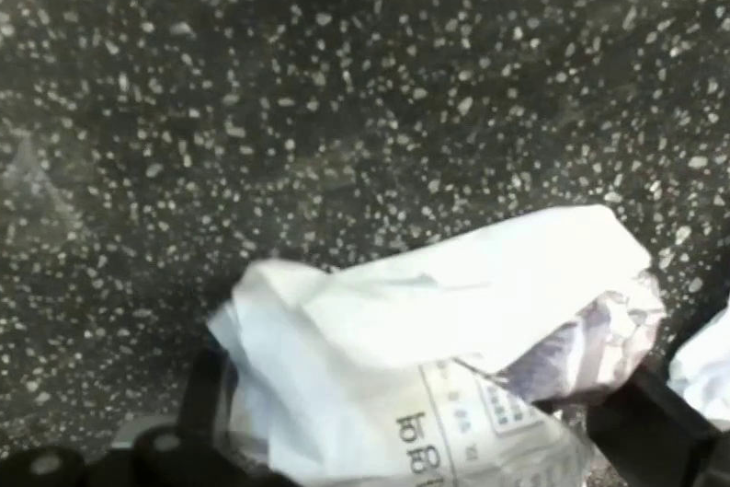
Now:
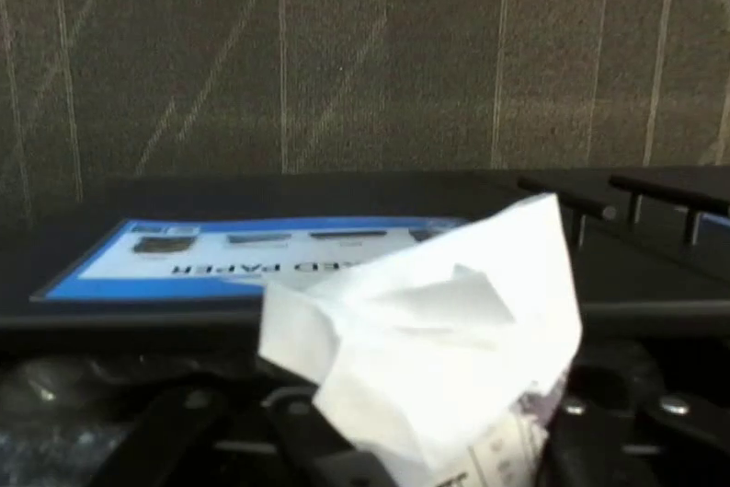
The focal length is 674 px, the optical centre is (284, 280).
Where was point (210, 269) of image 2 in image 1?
out of view
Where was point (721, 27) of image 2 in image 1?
out of view
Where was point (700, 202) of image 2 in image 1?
out of view
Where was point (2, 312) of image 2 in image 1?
out of view
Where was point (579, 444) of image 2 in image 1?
on the gripper
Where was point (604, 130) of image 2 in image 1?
out of view
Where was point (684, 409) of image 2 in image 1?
on the gripper
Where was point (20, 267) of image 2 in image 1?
out of view
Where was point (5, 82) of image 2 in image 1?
out of view
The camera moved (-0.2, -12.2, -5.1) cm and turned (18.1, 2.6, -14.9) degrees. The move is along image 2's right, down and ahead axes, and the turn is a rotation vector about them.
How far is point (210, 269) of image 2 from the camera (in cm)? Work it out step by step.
Match in image 1: out of view, so can't triangulate
Depth: about 42.2 cm
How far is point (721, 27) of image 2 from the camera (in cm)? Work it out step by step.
Match in image 1: out of view, so can't triangulate
Depth: about 94.7 cm
